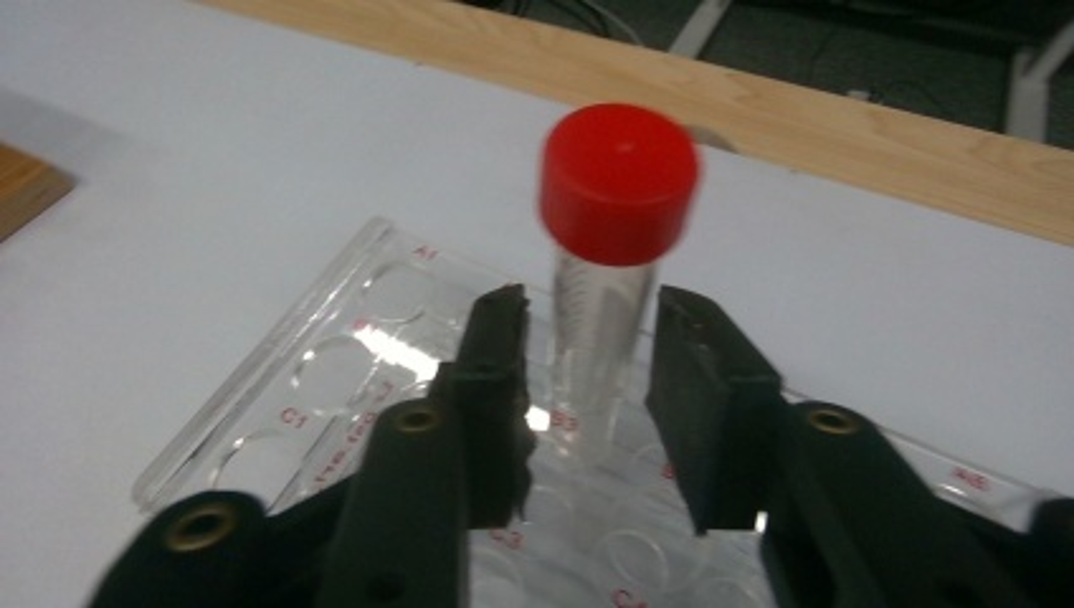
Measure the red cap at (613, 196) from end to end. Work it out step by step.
Actual span: about 2.1 cm
Edges: (601, 261), (632, 107)
Span in the image = sqrt((632 - 601)^2 + (261 - 107)^2) = 157 px
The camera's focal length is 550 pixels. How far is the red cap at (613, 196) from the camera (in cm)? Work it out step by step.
Distance from the camera = focal length * actual span / span in the image = 550 * 2.1 / 157 = 7.4 cm
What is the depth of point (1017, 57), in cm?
130.1
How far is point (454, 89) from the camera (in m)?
0.286
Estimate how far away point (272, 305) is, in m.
0.211
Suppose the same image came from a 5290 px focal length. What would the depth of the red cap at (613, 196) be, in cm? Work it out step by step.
Distance from the camera = focal length * actual span / span in the image = 5290 * 2.1 / 157 = 70.8 cm
